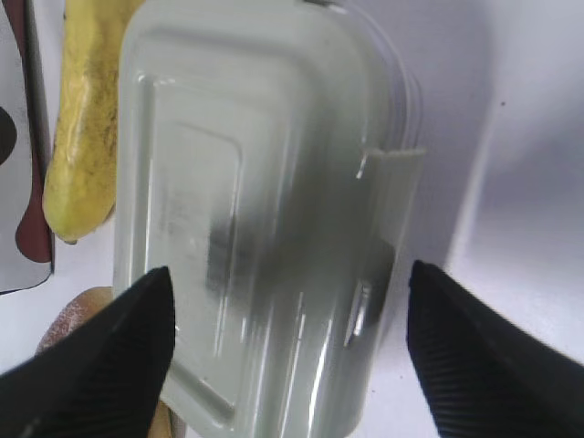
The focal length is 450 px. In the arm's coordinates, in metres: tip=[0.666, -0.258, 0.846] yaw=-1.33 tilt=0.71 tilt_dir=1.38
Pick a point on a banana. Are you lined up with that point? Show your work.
Banana: at (79, 182)
Where the gripper would land if it went straight down: (289, 296)
Error right in the picture ≈ -0.160 m
Error up in the picture ≈ 0.019 m
Picture right, in the arm's axes = (cos(yaw), sin(yaw)) = (cos(-1.33), sin(-1.33)) = (0.238, -0.971)
Picture up, in the arm's axes = (-sin(yaw), cos(yaw)) = (0.971, 0.238)
Move = error right · picture right + error up · picture up = -0.160 · (0.238, -0.971) + 0.019 · (0.971, 0.238) = (-0.020, 0.160) m
New position = tip + move = (0.666, -0.258) + (-0.020, 0.160) = (0.646, -0.098) m
Length of the move = √((-0.020)² + 0.160²) = 0.161 m
Lined up (within 0.02 m)? 0.161 ≥ 0.02, so no
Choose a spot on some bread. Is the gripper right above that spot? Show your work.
Bread: at (86, 306)
Where the gripper would land if it went straight down: (289, 296)
Error right in the picture ≈ -0.167 m
Error up in the picture ≈ -0.051 m
Picture right, in the arm's axes = (cos(yaw), sin(yaw)) = (cos(-1.33), sin(-1.33)) = (0.238, -0.971)
Picture up, in the arm's axes = (-sin(yaw), cos(yaw)) = (0.971, 0.238)
Move = error right · picture right + error up · picture up = -0.167 · (0.238, -0.971) + (-0.051) · (0.971, 0.238) = (-0.089, 0.150) m
New position = tip + move = (0.666, -0.258) + (-0.089, 0.150) = (0.577, -0.108) m
Length of the move = √((-0.089)² + 0.150²) = 0.174 m
Lined up (within 0.02 m)? 0.174 ≥ 0.02, so no
